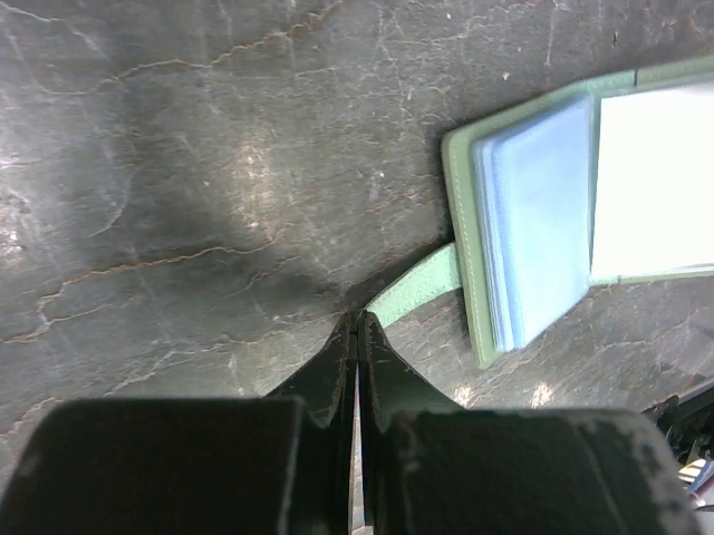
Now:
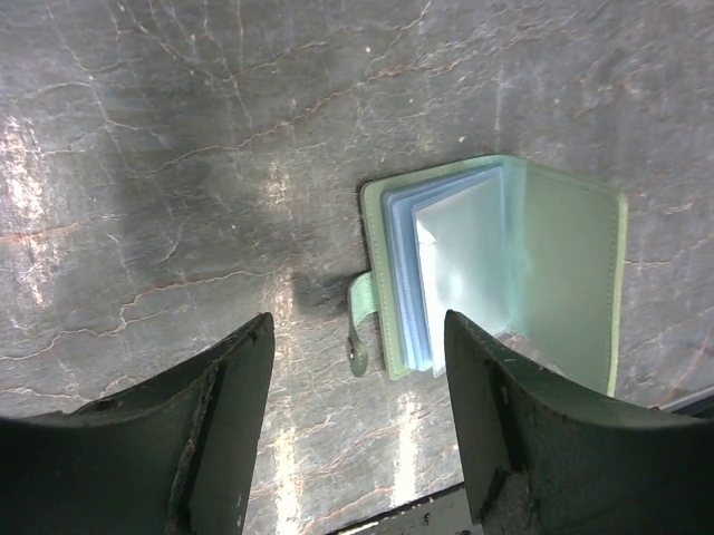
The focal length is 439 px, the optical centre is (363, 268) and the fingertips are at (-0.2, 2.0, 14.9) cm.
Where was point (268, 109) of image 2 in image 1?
[255, 10]
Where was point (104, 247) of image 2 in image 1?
[5, 211]
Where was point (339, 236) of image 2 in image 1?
[351, 200]
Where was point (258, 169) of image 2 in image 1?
[241, 100]
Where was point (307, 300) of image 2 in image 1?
[308, 286]
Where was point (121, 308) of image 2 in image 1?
[39, 301]
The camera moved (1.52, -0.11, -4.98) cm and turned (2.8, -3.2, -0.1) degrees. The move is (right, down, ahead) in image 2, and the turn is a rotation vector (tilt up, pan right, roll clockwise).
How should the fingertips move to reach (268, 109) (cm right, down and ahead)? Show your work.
In image 1: (255, 10)
Lens distortion: small
Corrected for the turn = (255, 10) rotated by (-2.8, 3.2, 0.1) degrees = (284, 41)
Parallax in y = 41 - 109 = -68 px
Pixels from centre = 41 - 268 = -227 px
Depth = (focal length × move down - pixels from centre × move ahead) / parallax = (439 × (-0.11) - (-227) × (-4.98)) / (-68) = (-48.29 - 1130.46) / (-68) = -1178.75 / (-68) = 17.3 cm
Right of the camera = (x - centre x) × depth / focal length = (268 - 363) × 17.3 / 439 = -3.7 cm
Down from the camera = (y - centre y) × depth / focal length = (109 - 268) × 17.3 / 439 = -6.3 cm
Offset = (right, down, depth) - fingertips = (-3.7, -6.3, 17.3) - (-0.2, 2.0, 14.9) = (-3.5, -8.3, 2.4) cm
Would closing now pinch that exact spot? no
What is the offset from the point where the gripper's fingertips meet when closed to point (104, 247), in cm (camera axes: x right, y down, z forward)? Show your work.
In image 1: (5, 211)
Lens distortion: small
Corrected for the turn = (5, 211) rotated by (-2.8, 3.2, 0.1) degrees = (46, 234)
Parallax in x = 46 - 104 = -58 px
Pixels from centre = 46 - 363 = -317 px
Depth = (focal length × move right - pixels from centre × move ahead) / parallax = (439 × 1.52 - (-317) × (-4.98)) / (-58) = (667.28 - 1578.66) / (-58) = -911.38 / (-58) = 15.7 cm
Right of the camera = (x - centre x) × depth / focal length = (104 - 363) × 15.7 / 439 = -9.3 cm
Down from the camera = (y - centre y) × depth / focal length = (247 - 268) × 15.7 / 439 = -0.8 cm
Offset = (right, down, depth) - fingertips = (-9.3, -0.8, 15.7) - (-0.2, 2.0, 14.9) = (-9.1, -2.8, 0.8) cm
Would closing now pinch that exact spot? no
